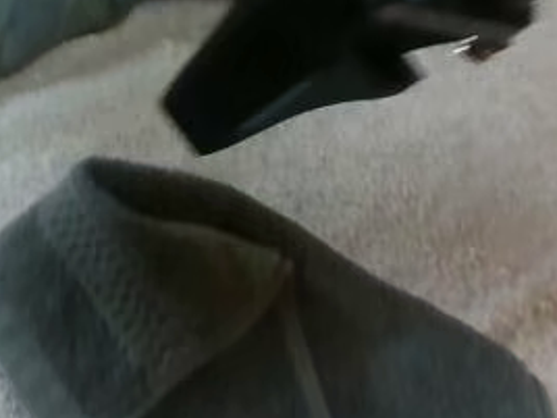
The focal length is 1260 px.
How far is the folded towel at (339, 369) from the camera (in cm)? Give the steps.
Real size ≈ 18.7 cm
Edge pixels: (5, 369), (526, 369)
Size in the image = 526 − 5 = 521 px
Distance from the camera = focal length × real size / size in the image = 1260 × 18.7 / 521 = 45.2 cm
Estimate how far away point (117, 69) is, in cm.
55.1
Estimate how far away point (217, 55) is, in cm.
32.6
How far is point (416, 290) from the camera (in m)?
0.486
